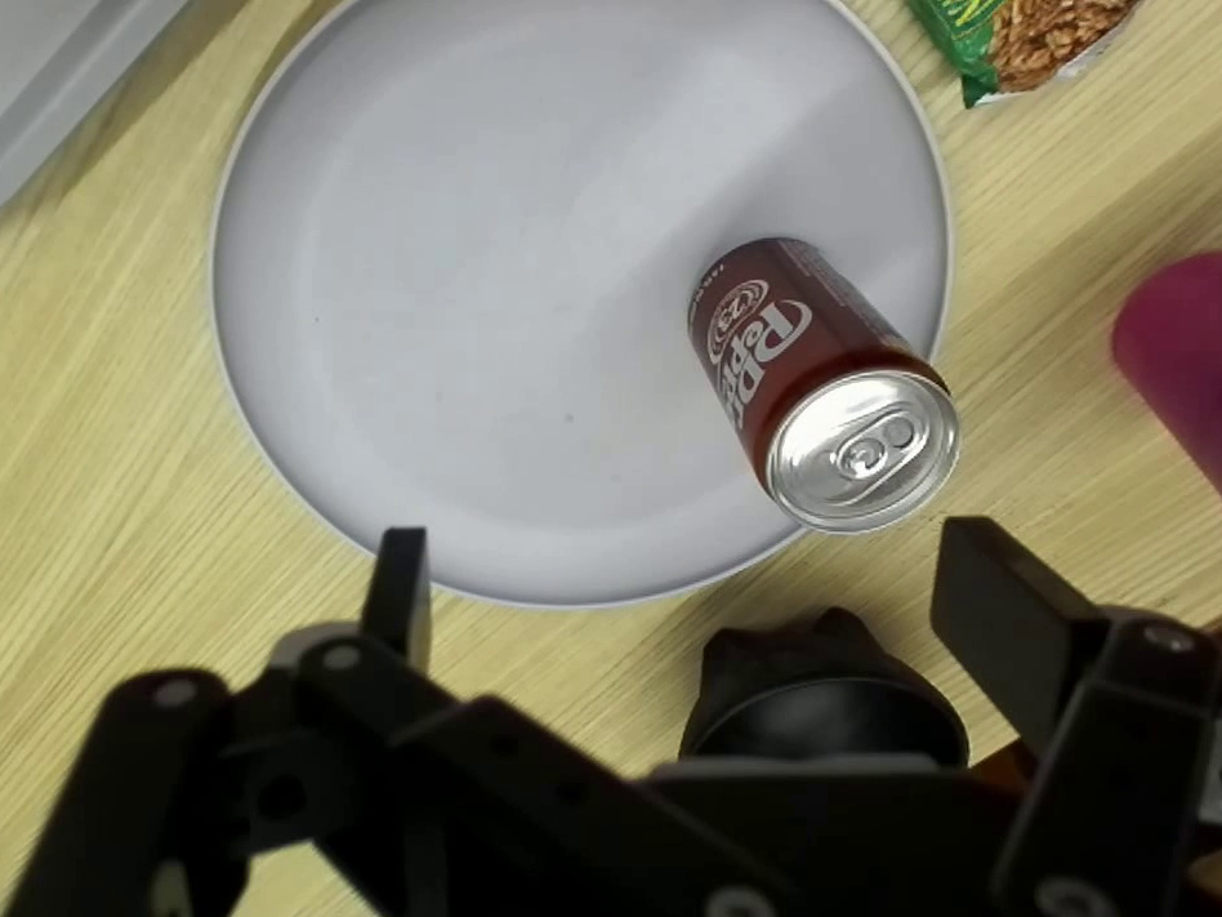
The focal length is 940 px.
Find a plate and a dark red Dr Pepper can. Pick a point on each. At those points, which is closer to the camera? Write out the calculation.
Plate: pixel (512, 156), depth ~ 32.3 cm
Dark red Dr Pepper can: pixel (838, 404), depth ~ 25.2 cm
Compare the depths: 25.2 < 32.3
Answer: dark red Dr Pepper can
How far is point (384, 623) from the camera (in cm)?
12.4
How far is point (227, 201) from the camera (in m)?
0.319
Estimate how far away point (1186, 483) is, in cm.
39.7
